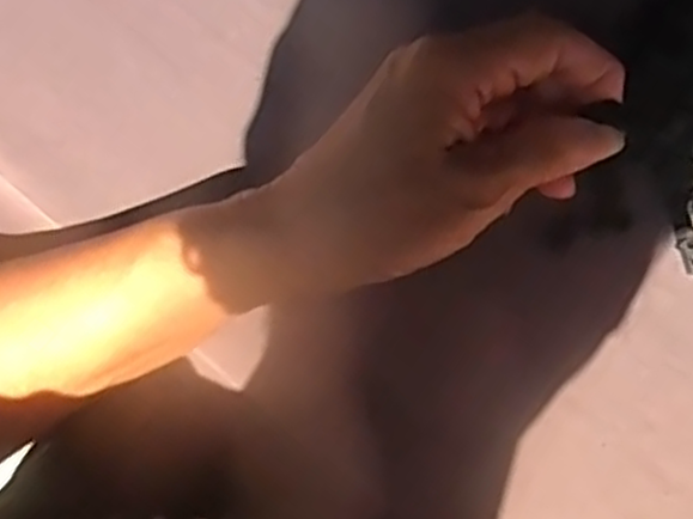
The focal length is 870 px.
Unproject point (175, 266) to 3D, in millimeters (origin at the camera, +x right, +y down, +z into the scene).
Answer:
(-54, 2, 274)

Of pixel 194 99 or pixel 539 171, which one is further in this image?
pixel 194 99

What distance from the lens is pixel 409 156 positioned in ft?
0.874

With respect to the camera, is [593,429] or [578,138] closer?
[578,138]

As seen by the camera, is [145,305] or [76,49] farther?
[76,49]

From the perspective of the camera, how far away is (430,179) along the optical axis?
10.52 inches

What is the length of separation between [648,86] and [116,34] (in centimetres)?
21.1

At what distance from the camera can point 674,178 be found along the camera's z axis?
13.25 inches

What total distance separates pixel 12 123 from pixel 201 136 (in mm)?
75

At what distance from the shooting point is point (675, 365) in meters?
0.327

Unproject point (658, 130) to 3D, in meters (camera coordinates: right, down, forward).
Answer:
(0.120, -0.050, 0.335)

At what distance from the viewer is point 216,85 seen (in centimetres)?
34.0

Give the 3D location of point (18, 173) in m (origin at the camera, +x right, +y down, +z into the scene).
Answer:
(-0.127, -0.033, 0.332)

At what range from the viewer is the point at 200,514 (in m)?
0.363

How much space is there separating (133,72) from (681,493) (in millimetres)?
260

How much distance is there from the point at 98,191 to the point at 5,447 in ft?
0.321

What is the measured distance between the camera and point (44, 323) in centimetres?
27.5

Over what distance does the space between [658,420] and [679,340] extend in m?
0.031

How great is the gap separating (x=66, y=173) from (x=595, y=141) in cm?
19.6

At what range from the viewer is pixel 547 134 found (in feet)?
0.924

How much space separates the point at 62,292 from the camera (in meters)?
0.277
